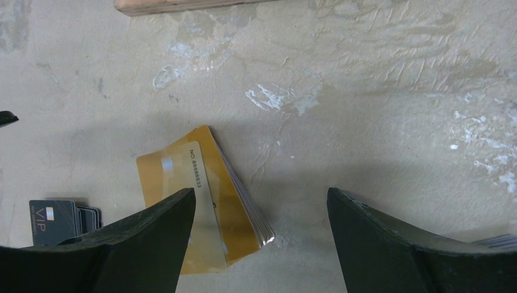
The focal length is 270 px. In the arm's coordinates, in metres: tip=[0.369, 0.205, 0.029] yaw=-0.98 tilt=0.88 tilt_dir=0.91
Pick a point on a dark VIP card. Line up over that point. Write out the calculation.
Dark VIP card: pixel (52, 213)
Where the gripper would land: (270, 192)
Gap right in the picture ≈ -0.188 m
Gap up in the picture ≈ -0.026 m
Picture right, in the arm's axes = (cos(yaw), sin(yaw)) = (cos(-0.98), sin(-0.98)) = (0.557, -0.830)
Picture up, in the arm's axes = (-sin(yaw), cos(yaw)) = (0.830, 0.557)
Move = gap right · picture right + gap up · picture up = -0.188 · (0.557, -0.830) + (-0.026) · (0.830, 0.557) = (-0.126, 0.142) m
New position = tip + move = (0.369, 0.205) + (-0.126, 0.142) = (0.243, 0.347) m
Length of the move = √((-0.126)² + 0.142²) = 0.190 m
Lined up already (within 0.02 m)? 0.190 ≥ 0.02, so no
